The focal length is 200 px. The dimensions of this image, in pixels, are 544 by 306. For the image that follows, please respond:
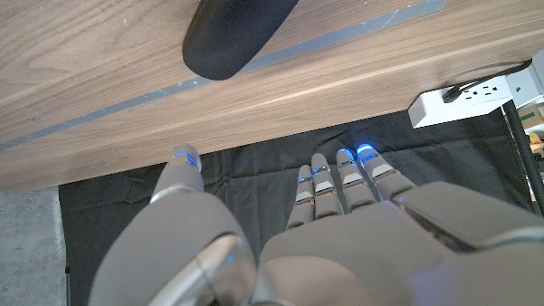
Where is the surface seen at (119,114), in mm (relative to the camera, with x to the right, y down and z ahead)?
(-266, -61, 359)

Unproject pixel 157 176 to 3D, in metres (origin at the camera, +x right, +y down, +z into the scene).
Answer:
(-0.409, 0.080, 0.716)

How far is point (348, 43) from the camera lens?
0.269 m

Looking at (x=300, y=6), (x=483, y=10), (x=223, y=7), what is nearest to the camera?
(x=223, y=7)

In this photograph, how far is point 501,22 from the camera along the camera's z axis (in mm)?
264

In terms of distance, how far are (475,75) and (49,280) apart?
140.7 centimetres

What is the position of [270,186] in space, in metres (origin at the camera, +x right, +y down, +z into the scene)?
(-0.006, 0.097, 0.615)

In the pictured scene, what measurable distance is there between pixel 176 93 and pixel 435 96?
473mm

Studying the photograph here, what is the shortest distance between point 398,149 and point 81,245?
1.172 meters

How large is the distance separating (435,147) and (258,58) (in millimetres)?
509

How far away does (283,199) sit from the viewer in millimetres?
602

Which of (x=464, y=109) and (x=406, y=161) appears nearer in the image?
(x=464, y=109)

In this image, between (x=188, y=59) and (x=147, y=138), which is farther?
(x=147, y=138)

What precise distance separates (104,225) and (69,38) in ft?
2.562

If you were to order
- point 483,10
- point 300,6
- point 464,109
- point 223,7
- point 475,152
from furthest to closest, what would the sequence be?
point 475,152, point 464,109, point 483,10, point 300,6, point 223,7

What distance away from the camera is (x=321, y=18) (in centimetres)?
23.2

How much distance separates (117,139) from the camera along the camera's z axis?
1.470 ft

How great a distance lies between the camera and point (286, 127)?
482 mm

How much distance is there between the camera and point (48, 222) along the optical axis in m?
0.791

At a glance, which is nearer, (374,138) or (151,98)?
(151,98)

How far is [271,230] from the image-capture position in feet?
1.979

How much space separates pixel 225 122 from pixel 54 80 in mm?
246

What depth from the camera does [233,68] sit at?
24.1cm
